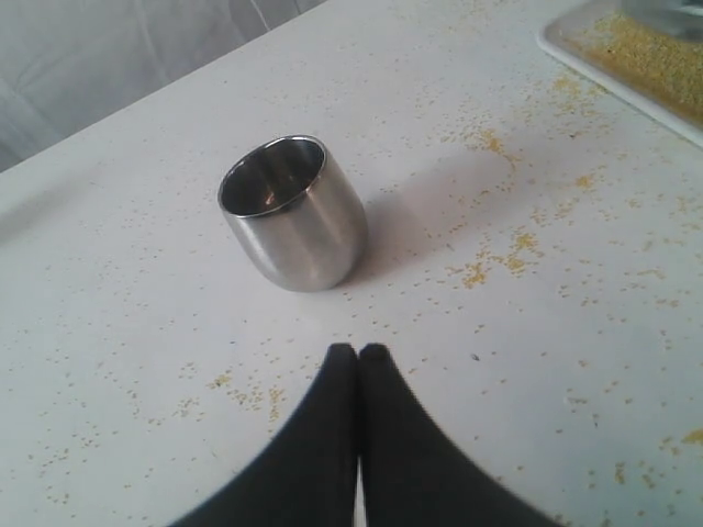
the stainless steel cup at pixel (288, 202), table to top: 8 centimeters
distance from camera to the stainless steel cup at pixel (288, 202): 28 centimeters
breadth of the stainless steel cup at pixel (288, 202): 7 centimeters
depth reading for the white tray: 43 centimeters
